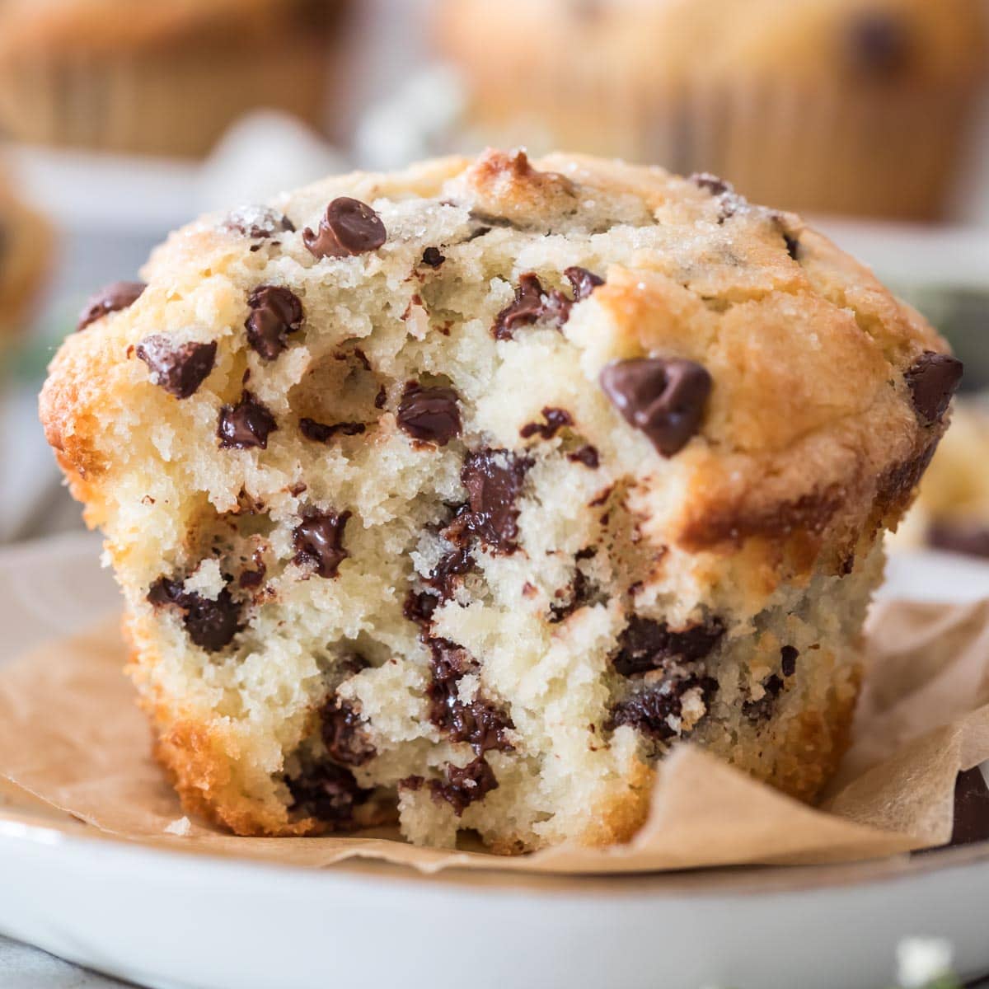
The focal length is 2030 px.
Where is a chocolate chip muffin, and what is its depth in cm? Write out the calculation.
Position in the image: (498, 490)
Endpoints: (96, 525), (934, 442)
Span in pixels = √((934 - 96)² + (525 - 442)²) = 842 px
Real span ≈ 7.2 cm
Distance from the camera = focal length · real span / span in pixels = 2030 · 7.2 / 842 = 17.4 cm
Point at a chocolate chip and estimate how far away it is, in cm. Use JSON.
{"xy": [658, 397], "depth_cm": 15.8}
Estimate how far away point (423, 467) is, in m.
0.175
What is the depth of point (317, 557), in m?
0.177
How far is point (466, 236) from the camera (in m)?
0.175
